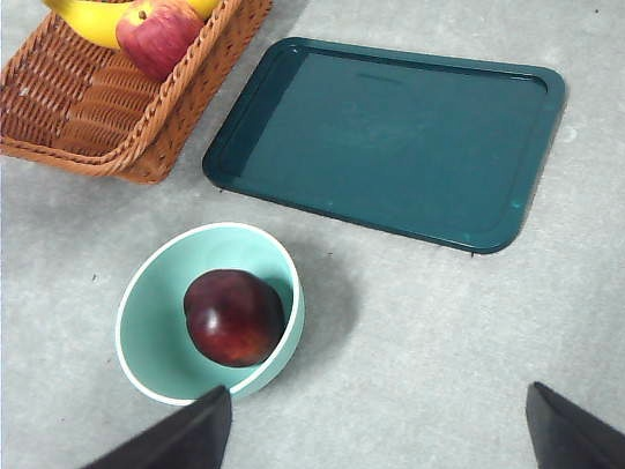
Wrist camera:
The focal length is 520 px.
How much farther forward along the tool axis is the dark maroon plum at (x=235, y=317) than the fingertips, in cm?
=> About 18.1 centimeters.
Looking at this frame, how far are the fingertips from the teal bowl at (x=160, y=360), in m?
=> About 0.267 meters.
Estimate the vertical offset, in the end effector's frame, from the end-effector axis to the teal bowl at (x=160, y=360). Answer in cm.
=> Down: 10.5 centimeters.
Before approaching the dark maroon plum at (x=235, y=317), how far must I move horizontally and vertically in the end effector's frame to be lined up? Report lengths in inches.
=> Left: 3.4 inches and down: 2.6 inches.
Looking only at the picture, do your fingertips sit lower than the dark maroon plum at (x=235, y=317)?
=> Yes.
